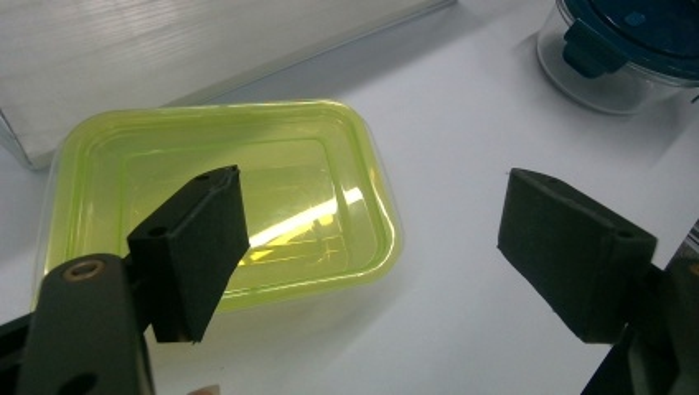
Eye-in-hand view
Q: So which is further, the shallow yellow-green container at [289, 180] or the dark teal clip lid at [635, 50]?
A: dark teal clip lid
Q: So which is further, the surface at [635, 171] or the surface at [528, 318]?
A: surface at [635, 171]
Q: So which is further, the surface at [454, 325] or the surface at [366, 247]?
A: surface at [454, 325]
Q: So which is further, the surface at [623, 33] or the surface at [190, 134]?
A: surface at [623, 33]
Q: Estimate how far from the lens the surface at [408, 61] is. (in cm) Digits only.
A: 31.9
